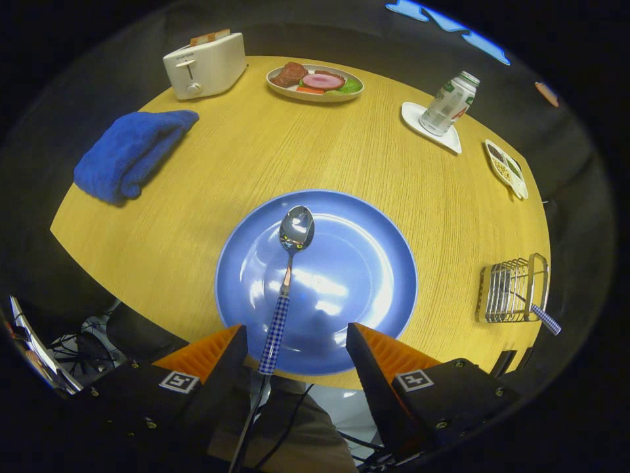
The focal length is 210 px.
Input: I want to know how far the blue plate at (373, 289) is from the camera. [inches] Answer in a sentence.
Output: Seen from the camera, the blue plate at (373, 289) lies at a depth of 8.8in.
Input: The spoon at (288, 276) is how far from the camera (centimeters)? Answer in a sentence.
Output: Along the camera's viewing axis, the spoon at (288, 276) is 21.1cm out.
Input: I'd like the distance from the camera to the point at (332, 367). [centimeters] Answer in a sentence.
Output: From the viewpoint of this photo, the point at (332, 367) is 17.6cm away.
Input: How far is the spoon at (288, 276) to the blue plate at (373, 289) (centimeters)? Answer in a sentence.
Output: The real-world distance between the spoon at (288, 276) and the blue plate at (373, 289) is approximately 9.5cm.
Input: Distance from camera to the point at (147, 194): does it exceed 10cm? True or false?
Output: True
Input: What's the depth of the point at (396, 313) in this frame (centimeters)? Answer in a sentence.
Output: The point at (396, 313) is at a depth of 20.8cm.
